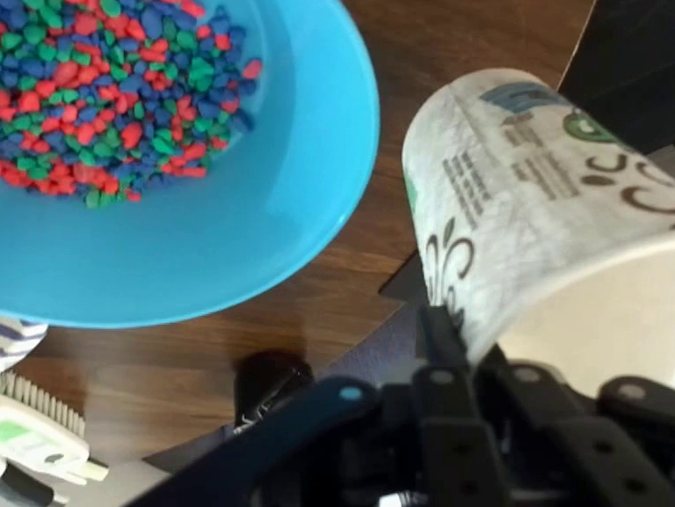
Operator: Along the viewing direction, how far away is pixel x=204, y=388?
Robot: 448mm
Operator: Depth reading at pixel x=431, y=46?
Robot: 275mm
Operator: From this vantage point, how far off is pixel x=146, y=168?
Robot: 272mm
Operator: Judging by depth only, is pixel x=609, y=232 nearer to the viewer than pixel x=77, y=275? Return a boolean.
Robot: true
Operator: From where this photo was taken, how far away is pixel x=33, y=170?
Robot: 261mm
Operator: what depth is pixel x=317, y=191 at
Robot: 254mm
